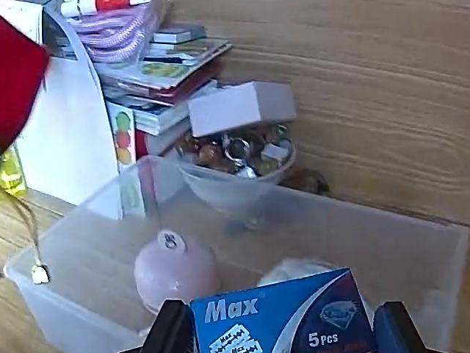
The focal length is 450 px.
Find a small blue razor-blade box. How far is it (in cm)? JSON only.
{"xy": [293, 329], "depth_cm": 11.6}
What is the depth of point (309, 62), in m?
0.395
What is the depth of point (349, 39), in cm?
36.8
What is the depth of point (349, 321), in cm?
11.8
